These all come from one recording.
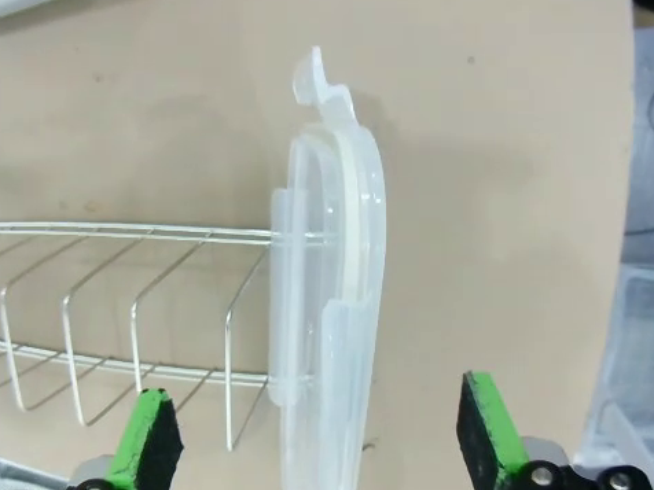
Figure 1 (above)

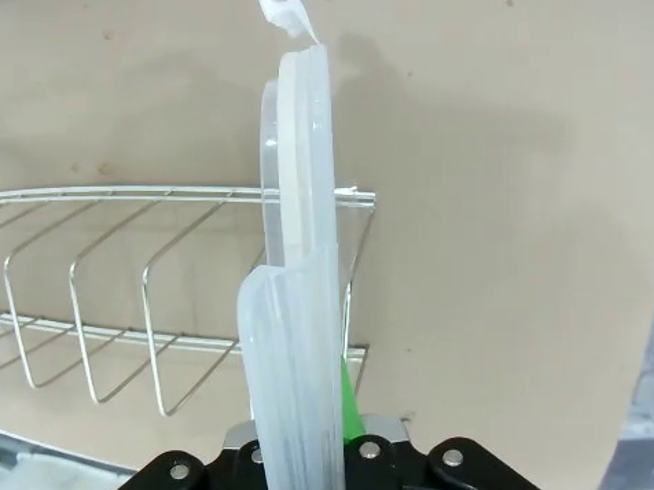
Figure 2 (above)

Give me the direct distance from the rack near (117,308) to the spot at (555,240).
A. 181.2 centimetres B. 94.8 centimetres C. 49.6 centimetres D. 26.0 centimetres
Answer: D.
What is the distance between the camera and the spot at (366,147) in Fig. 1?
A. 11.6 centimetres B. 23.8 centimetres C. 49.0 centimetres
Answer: A.
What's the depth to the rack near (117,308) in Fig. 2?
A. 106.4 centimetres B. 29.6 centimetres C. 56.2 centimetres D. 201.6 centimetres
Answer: B.
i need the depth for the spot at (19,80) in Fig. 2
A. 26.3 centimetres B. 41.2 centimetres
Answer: A.
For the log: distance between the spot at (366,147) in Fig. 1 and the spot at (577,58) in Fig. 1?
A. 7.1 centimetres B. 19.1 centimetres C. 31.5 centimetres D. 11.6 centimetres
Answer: B.
